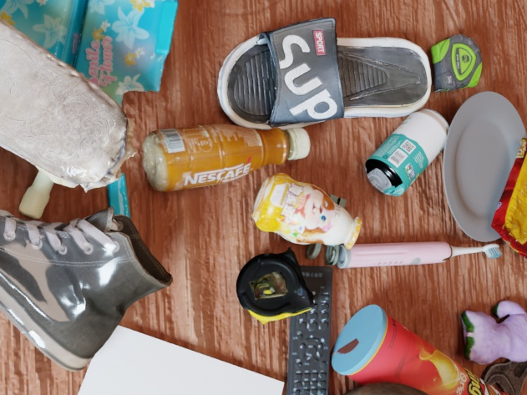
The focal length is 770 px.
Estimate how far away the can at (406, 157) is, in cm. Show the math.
Edges: (441, 115), (375, 188)
Real size across the view: about 11.1 cm
Apparent size = sqrt((441 - 375)^2 + (188 - 115)^2) = 98 px
Depth = focal length * real size / apparent size = 770 * 11.1 / 98 = 87.2 cm
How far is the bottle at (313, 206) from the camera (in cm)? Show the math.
Edges: (256, 195), (358, 236)
Real size across the view: about 11.2 cm
Apparent size = sqrt((358 - 256)^2 + (236 - 195)^2) = 110 px
Depth = focal length * real size / apparent size = 770 * 11.2 / 110 = 78.4 cm
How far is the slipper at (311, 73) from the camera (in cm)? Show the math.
Edges: (218, 81), (429, 61)
Real size across the view: about 22.8 cm
Apparent size = sqrt((429 - 218)^2 + (81 - 61)^2) = 212 px
Depth = focal length * real size / apparent size = 770 * 22.8 / 212 = 82.8 cm
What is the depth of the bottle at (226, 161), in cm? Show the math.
Edges: (142, 164), (309, 140)
Real size across the view: about 16.7 cm
Apparent size = sqrt((309 - 142)^2 + (164 - 140)^2) = 169 px
Depth = focal length * real size / apparent size = 770 * 16.7 / 169 = 76.1 cm
